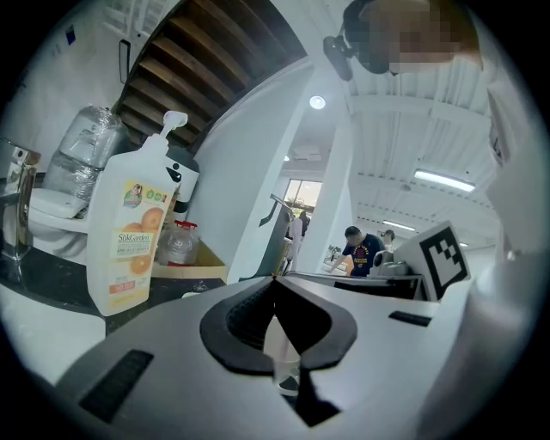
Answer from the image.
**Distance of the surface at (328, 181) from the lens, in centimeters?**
135.6 centimeters

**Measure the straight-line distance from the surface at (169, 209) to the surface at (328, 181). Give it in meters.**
1.476 meters

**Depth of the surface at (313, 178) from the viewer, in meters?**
4.380 meters

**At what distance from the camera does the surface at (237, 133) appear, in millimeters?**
1082 millimeters

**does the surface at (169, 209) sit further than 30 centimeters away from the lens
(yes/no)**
yes

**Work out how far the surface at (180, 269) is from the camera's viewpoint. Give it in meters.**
0.441 meters

